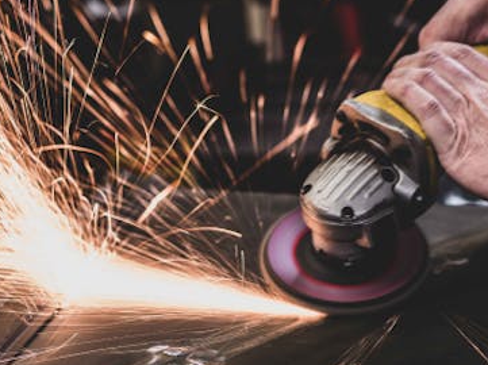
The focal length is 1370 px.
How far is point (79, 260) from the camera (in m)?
1.091
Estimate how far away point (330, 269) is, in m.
1.003
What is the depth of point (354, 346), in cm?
94.9
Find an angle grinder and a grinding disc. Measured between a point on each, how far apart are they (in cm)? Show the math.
Angle grinder: pixel (371, 203), depth ≈ 93.9 cm
Grinding disc: pixel (337, 281), depth ≈ 100.0 cm
Difference in the image plane ≈ 5.7 cm
Depth difference = 100.0 − 93.9 = 6.1 cm
Total distance = √(difference in the image plane² + depth difference²) = √(5.7² + 6.1²) = 8.3 cm
